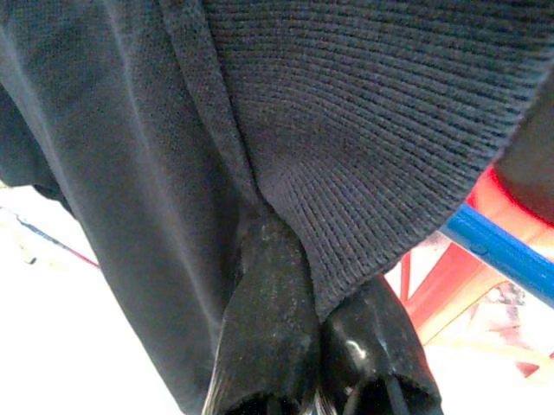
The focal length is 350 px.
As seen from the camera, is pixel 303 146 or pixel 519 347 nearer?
pixel 303 146

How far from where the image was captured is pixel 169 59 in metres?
0.071

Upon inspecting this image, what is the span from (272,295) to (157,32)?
0.181ft

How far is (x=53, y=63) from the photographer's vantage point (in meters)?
0.098

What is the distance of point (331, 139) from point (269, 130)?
0.015 m

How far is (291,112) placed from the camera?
0.067 m

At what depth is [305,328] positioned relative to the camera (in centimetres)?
5.5

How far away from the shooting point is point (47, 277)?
943 mm

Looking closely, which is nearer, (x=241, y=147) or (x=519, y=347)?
(x=241, y=147)

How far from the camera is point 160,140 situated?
81 mm

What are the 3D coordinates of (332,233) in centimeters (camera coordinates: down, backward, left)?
(0.5, -6.1, -0.9)

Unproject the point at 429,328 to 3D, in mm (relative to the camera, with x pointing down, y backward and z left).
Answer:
(224, -644, -279)

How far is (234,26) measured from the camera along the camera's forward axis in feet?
0.210

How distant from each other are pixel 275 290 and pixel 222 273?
4.3 cm

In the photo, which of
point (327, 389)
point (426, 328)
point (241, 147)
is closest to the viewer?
point (327, 389)

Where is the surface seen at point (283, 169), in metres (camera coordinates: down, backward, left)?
(-0.008, -0.074, -0.001)

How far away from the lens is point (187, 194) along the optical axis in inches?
3.49

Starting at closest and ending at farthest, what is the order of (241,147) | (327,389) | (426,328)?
1. (327,389)
2. (241,147)
3. (426,328)

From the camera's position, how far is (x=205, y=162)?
0.085m

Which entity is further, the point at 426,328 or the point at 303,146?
the point at 426,328

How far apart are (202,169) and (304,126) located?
0.100 feet
